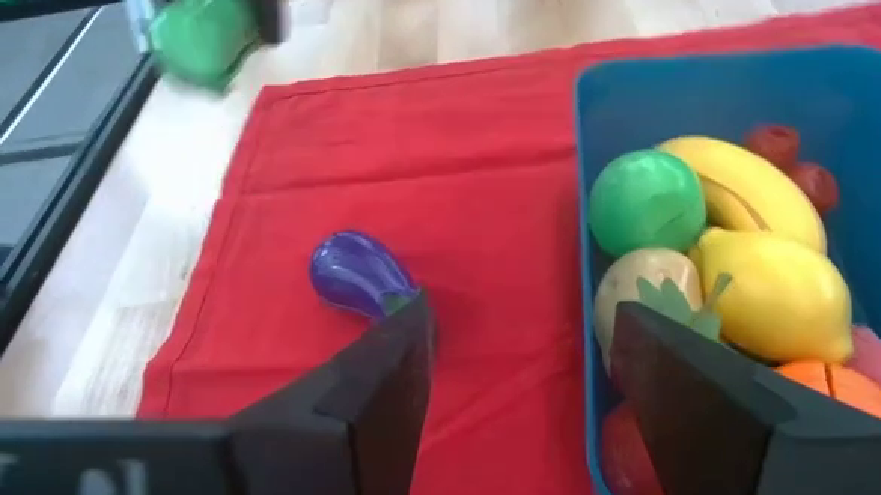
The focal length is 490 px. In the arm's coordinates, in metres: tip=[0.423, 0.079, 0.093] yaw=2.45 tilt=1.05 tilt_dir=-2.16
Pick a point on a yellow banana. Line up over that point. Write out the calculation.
Yellow banana: at (740, 178)
Spot straight below the gripper: (551, 460)
Offset right in the picture ≈ 0.092 m
Offset up in the picture ≈ 0.101 m
Picture right, in the arm's axes = (cos(yaw), sin(yaw)) = (cos(2.45), sin(2.45)) = (-0.770, 0.638)
Picture up, in the arm's axes = (-sin(yaw), cos(yaw)) = (-0.638, -0.770)
Move = offset right · picture right + offset up · picture up = 0.092 · (-0.770, 0.638) + 0.101 · (-0.638, -0.770) = (-0.135, -0.019) m
Goal = tip + move = (0.423, 0.079) + (-0.135, -0.019) = (0.288, 0.060) m
Length of the move = √((-0.135)² + (-0.019)²) = 0.136 m
Lined up before the move (within 0.02 m)? 0.136 ≥ 0.02, so no
